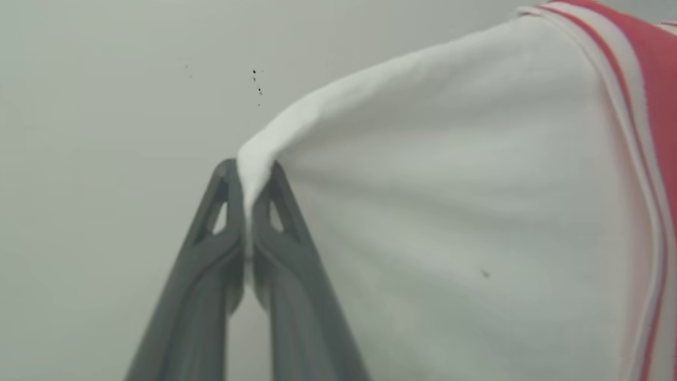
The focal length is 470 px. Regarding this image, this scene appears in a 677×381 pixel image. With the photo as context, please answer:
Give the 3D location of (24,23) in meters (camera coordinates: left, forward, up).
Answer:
(0.393, 0.509, 0.208)

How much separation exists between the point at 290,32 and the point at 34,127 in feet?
1.160

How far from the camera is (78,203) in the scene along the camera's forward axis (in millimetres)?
544

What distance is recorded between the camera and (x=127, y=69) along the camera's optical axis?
550 millimetres

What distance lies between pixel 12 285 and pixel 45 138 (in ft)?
0.614

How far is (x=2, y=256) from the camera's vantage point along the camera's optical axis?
1.705 feet

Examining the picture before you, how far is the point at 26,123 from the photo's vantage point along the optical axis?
0.514m

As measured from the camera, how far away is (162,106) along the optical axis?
0.567 meters

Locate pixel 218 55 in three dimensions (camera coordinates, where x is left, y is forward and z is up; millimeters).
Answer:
(157, 586, 179)

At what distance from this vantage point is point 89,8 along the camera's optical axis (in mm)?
533

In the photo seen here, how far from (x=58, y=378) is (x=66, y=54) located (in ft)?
1.351

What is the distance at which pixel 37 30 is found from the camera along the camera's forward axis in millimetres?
514

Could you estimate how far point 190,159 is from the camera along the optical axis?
1.918ft

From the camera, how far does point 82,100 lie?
0.535 meters

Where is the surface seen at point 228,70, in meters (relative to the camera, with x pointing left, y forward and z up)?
(0.145, 0.591, 0.159)

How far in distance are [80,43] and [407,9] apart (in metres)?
0.447

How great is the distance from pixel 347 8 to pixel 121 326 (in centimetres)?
52.2

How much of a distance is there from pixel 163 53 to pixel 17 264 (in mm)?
321
